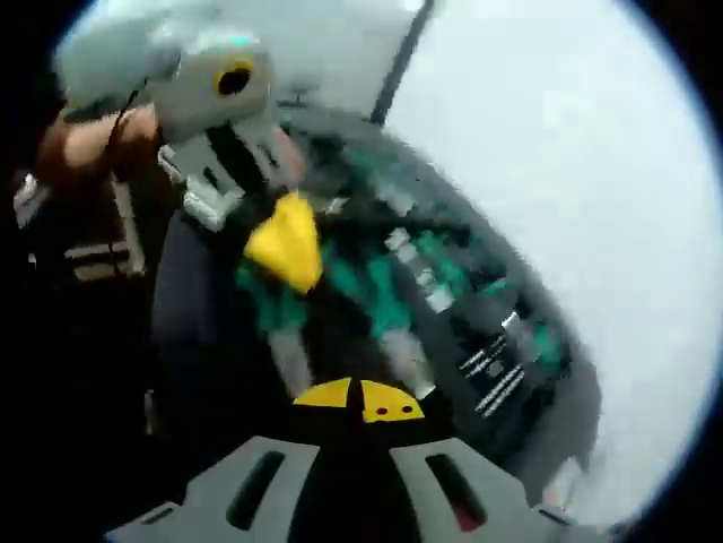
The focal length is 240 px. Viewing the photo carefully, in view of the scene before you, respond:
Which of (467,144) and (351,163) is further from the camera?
(467,144)

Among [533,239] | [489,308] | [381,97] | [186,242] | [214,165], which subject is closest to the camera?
[214,165]

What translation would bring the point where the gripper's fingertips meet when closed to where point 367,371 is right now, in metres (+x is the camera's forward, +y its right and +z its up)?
(0.018, -0.006, -0.010)

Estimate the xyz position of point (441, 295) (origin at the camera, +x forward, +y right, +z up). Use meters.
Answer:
(0.224, 0.080, -0.025)

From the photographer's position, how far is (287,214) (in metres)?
0.144

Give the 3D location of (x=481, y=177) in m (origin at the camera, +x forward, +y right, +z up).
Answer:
(0.610, 0.368, 0.280)

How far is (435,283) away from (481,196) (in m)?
0.536

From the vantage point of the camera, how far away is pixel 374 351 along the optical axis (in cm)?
15.8

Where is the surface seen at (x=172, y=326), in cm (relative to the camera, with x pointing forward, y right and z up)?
(11.4, -11.8, -3.5)

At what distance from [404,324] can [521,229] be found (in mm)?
543

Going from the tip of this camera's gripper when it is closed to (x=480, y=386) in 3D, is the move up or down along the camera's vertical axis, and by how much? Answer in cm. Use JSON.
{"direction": "down", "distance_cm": 4.3}

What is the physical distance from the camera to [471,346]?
0.631ft

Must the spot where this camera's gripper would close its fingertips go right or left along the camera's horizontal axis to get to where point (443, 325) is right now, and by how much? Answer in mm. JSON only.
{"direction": "right", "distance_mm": 63}

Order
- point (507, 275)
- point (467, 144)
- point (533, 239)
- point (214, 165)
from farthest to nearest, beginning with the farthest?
point (467, 144)
point (533, 239)
point (507, 275)
point (214, 165)

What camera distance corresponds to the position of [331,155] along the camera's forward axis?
13.61 inches

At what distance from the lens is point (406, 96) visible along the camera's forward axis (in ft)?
2.662

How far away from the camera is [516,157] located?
497 mm

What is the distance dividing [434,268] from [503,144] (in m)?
0.560

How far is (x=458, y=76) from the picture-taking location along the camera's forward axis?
58.1 cm

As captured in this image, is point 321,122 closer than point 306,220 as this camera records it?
No

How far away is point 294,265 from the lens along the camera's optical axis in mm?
144

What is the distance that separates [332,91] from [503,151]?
27.53 inches

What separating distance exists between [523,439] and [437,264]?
20.9 centimetres

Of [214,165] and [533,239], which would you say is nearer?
[214,165]

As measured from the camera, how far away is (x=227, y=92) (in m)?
0.089

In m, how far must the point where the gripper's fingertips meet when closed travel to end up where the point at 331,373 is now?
0.030

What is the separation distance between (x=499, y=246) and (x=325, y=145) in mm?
365
